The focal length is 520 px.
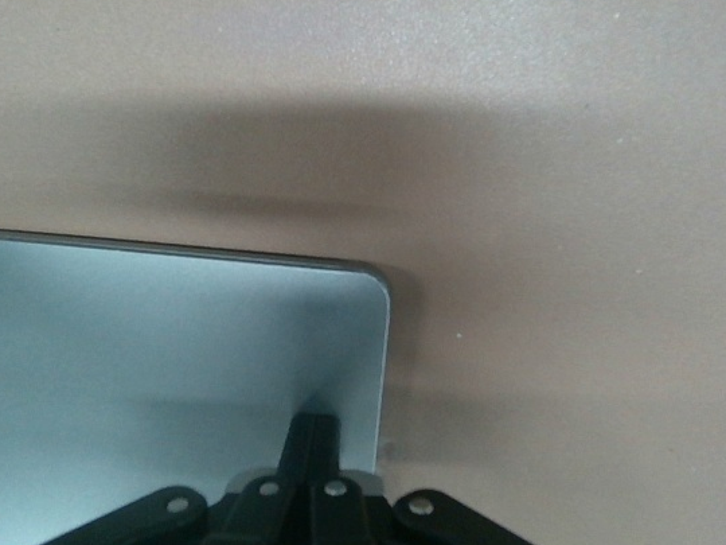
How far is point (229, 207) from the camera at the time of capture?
14.9 cm

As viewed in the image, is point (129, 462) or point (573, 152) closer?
point (573, 152)

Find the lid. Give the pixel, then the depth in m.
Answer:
(121, 341), 0.155 m

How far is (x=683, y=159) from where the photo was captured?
0.452 ft

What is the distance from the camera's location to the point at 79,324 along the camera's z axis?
0.506 ft

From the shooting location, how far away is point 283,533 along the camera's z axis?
4.11 inches

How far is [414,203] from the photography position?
14.6cm

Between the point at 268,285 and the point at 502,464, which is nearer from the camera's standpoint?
the point at 268,285

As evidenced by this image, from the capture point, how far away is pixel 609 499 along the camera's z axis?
17.3 centimetres

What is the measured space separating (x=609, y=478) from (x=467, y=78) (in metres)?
0.133

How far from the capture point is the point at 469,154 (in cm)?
14.1

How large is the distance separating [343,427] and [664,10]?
0.141 metres

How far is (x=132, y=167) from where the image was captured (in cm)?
14.7

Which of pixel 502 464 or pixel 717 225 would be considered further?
pixel 502 464

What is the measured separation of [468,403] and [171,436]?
0.095m

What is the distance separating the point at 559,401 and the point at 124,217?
0.471 feet

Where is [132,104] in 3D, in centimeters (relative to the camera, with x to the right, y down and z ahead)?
(-6.4, -4.7, 14.1)

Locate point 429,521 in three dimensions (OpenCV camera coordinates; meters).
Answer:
(0.013, 0.050, 0.105)
